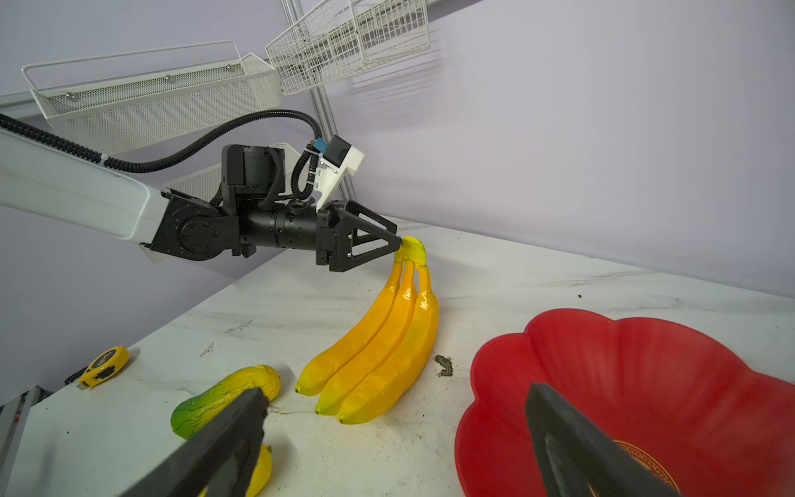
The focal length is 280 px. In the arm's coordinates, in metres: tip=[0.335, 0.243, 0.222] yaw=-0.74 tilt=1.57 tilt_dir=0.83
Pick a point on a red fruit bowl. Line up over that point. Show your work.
Red fruit bowl: pixel (702, 416)
Spot straight below the gripper: below the image
Offset right in the image ~ 0.220 m
Offset up in the image ~ 0.079 m
Image right, in the arm's axes = (cos(yaw), sin(yaw)) = (cos(-0.74), sin(-0.74)) = (0.738, -0.674)
Image up, in the arm's axes = (-sin(yaw), cos(yaw)) = (0.674, 0.738)
Move = offset right * image right + offset up * image up = 0.220 * (0.738, -0.674) + 0.079 * (0.674, 0.738) = (0.216, -0.090) m
New position = tip + move = (0.335, 0.243) + (0.216, -0.090) = (0.551, 0.153) m
Length of the move = sqrt(0.216**2 + (-0.090)**2) = 0.234 m
Lined up before the move (within 0.02 m)? 0.234 >= 0.02, so no
